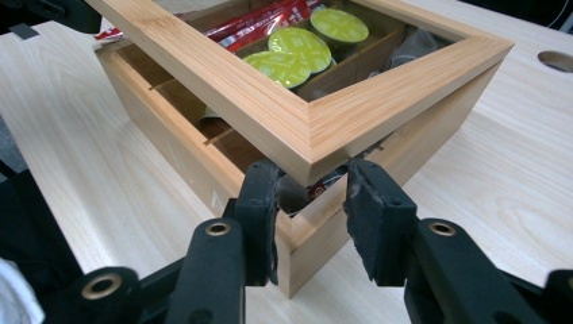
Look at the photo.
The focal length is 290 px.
The distance between the lens and the point at (426, 60) is 7 in.
The distance from the camera to the point at (341, 29) is 10 in.
The camera sees the point at (107, 254) at a depth of 8 in.
From where the picture was taken, the point at (547, 203) is about 9 in away.
The range from the camera to the point at (523, 91) is 13 in.
Checking the point at (366, 92) against the point at (327, 112), the farther from the camera turns out to be the point at (366, 92).
The Euclidean distance from the point at (366, 92) to the point at (341, 29) measures 6 in.
